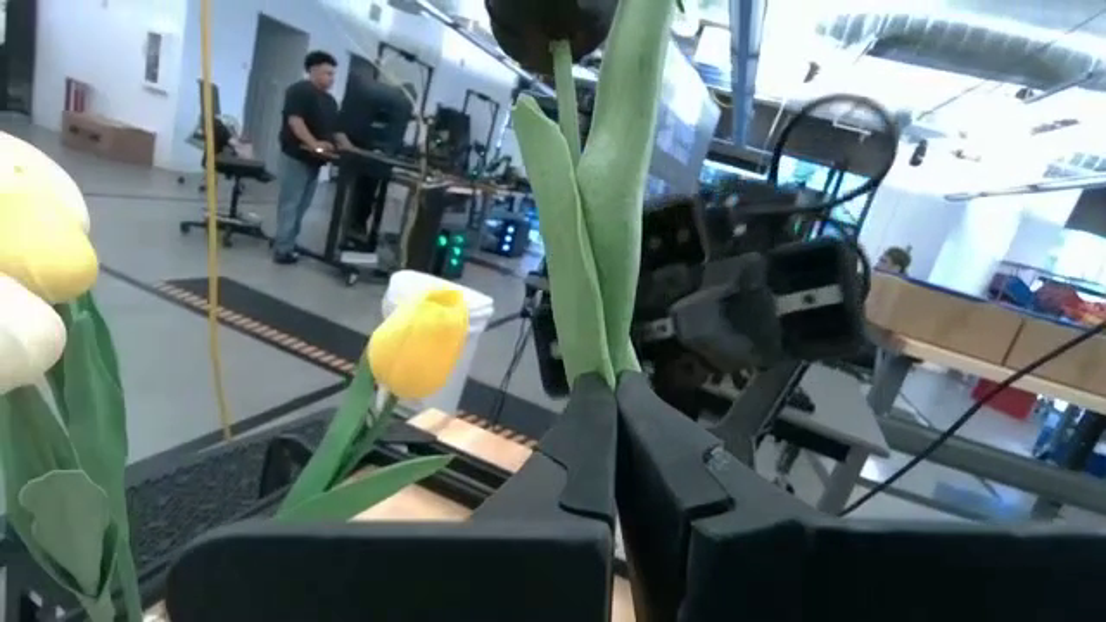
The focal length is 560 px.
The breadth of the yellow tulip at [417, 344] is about 4.4 cm.
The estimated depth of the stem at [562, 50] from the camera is 14.4 cm.
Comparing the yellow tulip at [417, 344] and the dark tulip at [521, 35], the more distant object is the yellow tulip.
